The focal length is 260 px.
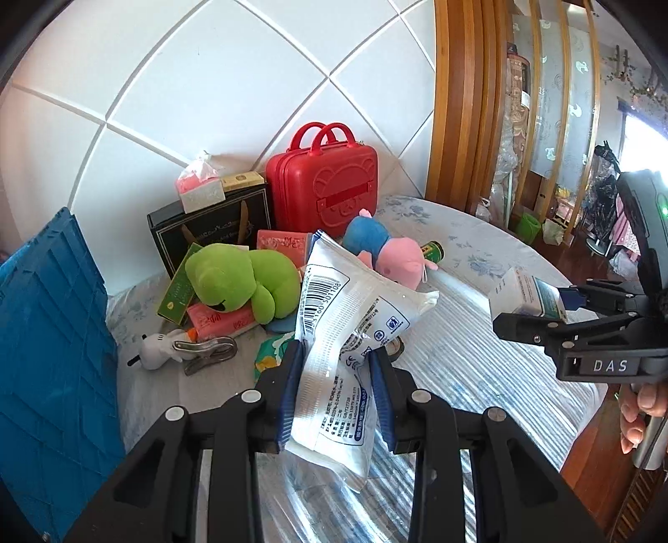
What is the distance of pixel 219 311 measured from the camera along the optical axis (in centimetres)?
38.3

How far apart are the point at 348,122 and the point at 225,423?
0.829 m

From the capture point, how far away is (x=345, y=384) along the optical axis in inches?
3.81

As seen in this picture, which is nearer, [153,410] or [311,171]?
[153,410]

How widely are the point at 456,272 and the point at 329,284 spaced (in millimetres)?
547

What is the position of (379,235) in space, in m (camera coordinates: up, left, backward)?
(0.090, -0.088, -0.478)

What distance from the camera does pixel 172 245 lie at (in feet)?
1.486

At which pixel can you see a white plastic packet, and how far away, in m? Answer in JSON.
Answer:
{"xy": [350, 301], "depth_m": 0.108}

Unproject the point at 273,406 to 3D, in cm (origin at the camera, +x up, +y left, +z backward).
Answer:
(-4.0, 2.0, -7.6)

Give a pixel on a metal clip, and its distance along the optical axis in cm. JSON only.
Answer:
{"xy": [208, 351], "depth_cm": 36.7}

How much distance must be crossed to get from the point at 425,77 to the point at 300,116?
1.878ft

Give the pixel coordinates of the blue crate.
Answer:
(50, 334)

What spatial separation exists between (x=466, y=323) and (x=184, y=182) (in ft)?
2.061

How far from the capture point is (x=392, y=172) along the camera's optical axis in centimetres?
90.1

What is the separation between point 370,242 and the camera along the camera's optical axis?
0.476m

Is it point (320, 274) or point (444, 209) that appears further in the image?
point (444, 209)

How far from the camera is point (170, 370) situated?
0.371m

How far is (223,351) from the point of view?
1.284 ft

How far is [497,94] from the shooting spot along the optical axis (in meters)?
0.752

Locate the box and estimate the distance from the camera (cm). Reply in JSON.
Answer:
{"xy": [526, 294], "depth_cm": 14.0}
